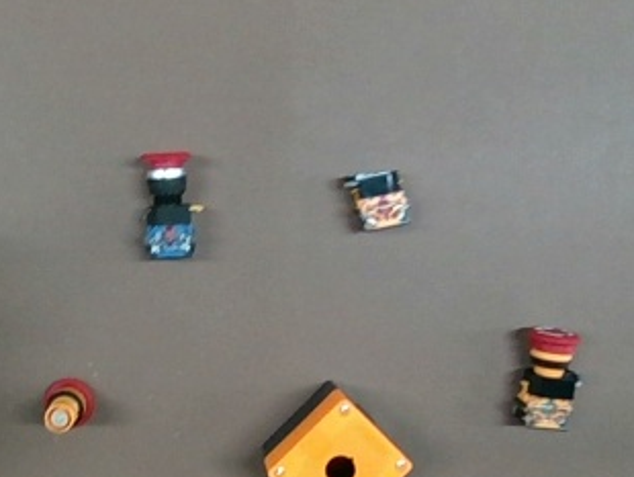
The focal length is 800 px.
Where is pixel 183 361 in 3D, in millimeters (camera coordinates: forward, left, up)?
(604, 104, -95)

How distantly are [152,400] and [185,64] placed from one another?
0.258 m

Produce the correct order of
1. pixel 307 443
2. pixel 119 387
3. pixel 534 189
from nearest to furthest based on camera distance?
pixel 307 443, pixel 119 387, pixel 534 189

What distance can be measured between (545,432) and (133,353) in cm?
33.1

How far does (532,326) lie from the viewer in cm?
64.3

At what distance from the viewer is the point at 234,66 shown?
0.599 m

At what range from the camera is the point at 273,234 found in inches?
24.00

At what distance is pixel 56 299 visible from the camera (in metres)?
0.588

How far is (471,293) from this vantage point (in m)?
0.635

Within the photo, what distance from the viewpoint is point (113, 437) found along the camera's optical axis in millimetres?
599

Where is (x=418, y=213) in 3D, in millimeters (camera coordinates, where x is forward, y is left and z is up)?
(625, -76, 19)

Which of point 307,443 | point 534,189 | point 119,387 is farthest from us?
point 534,189

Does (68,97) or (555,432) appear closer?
(68,97)

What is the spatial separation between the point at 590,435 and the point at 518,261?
152mm

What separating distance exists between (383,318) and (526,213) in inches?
5.41

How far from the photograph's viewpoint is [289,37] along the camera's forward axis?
604 mm

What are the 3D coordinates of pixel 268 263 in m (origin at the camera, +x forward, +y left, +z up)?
(0.610, 0.038, -0.019)

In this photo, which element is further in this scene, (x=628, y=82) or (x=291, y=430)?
(x=628, y=82)

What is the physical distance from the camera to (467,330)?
63.6cm

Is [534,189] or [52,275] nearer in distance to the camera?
[52,275]

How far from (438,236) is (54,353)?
310mm

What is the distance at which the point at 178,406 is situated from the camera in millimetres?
605

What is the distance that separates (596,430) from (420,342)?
160mm
